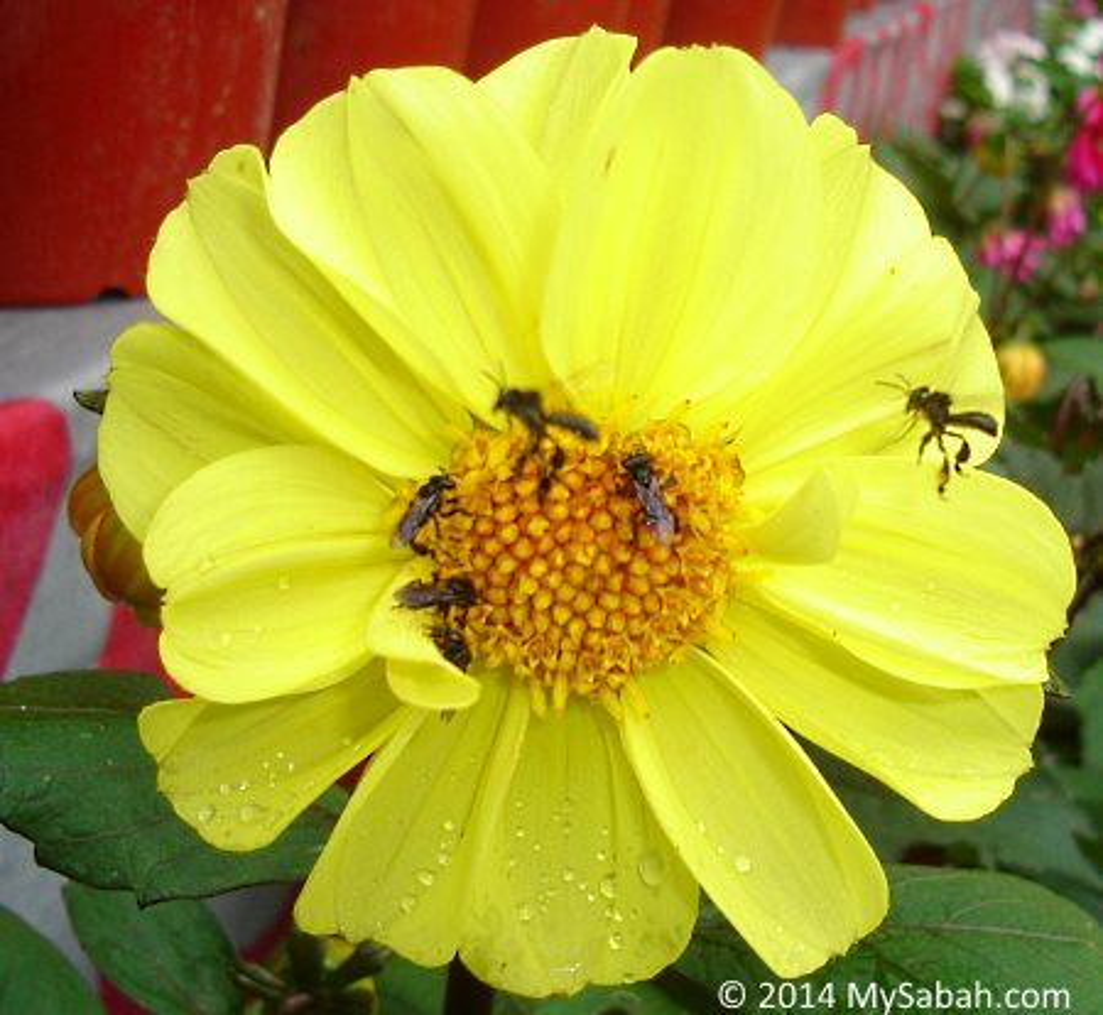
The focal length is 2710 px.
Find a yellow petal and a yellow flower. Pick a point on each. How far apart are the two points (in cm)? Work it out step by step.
Yellow petal: at (687, 236), depth ≈ 20.7 cm
Yellow flower: at (572, 511), depth ≈ 20.3 cm
Difference across the image ≈ 2.3 cm
Depth difference = 20.7 - 20.3 = 0.4 cm
Distance = sqrt(difference across the image^2 + depth difference^2) = sqrt(2.3^2 + 0.4^2) = 2.3 cm
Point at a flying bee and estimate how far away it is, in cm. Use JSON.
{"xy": [942, 427], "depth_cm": 21.0}
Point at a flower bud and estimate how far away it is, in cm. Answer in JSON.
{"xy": [111, 550], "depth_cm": 21.1}
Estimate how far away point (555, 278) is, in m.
0.20
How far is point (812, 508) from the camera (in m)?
0.20
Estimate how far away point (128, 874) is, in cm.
22.3
